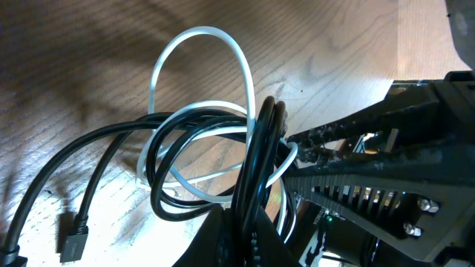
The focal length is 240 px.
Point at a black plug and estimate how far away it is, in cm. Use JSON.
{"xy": [76, 238], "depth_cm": 13.4}
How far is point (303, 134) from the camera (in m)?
0.147
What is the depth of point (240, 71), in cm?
22.4
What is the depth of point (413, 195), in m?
0.109
